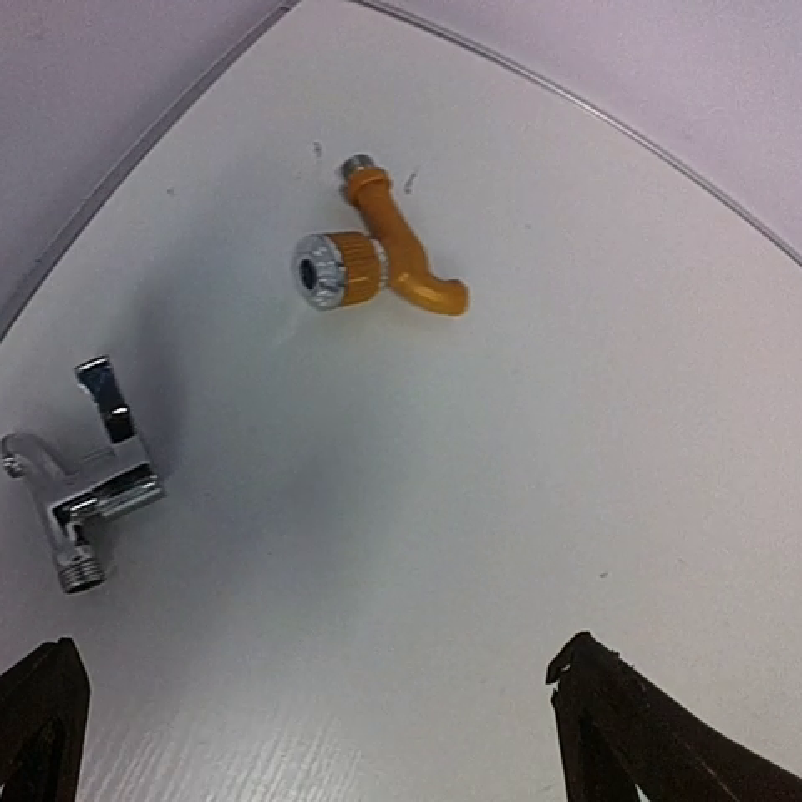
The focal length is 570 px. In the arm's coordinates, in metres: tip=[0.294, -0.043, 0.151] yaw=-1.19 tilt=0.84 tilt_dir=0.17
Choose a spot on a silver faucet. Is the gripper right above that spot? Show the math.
Silver faucet: at (101, 488)
Spot straight below the gripper: (250, 633)
Error right in the image ≈ -0.069 m
Error up in the image ≈ 0.060 m
Image right, in the arm's axes = (cos(yaw), sin(yaw)) = (cos(-1.19), sin(-1.19)) = (0.372, -0.928)
Image up, in the arm's axes = (-sin(yaw), cos(yaw)) = (0.928, 0.372)
Move = error right · image right + error up · image up = -0.069 · (0.372, -0.928) + 0.060 · (0.928, 0.372) = (0.030, 0.086) m
New position = tip + move = (0.294, -0.043) + (0.030, 0.086) = (0.324, 0.043) m
Distance to move = √(0.030² + 0.086²) = 0.091 m
Lined up (within 0.02 m)? 0.091 ≥ 0.02, so no
